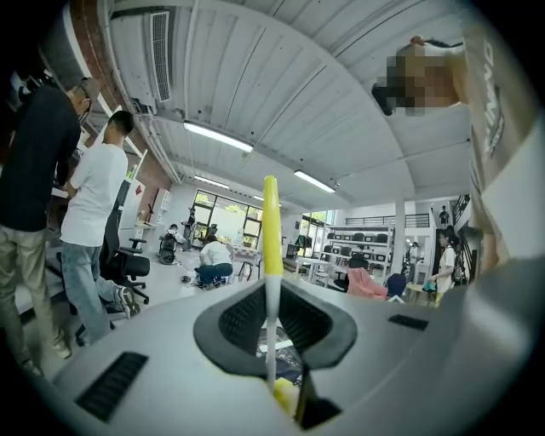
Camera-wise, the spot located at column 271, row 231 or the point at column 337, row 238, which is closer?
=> spot located at column 271, row 231
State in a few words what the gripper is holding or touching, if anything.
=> A yellow and white stick
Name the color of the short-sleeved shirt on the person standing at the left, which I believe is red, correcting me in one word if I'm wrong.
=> White
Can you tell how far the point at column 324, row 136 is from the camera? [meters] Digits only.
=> 1.8
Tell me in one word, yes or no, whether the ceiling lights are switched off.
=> No
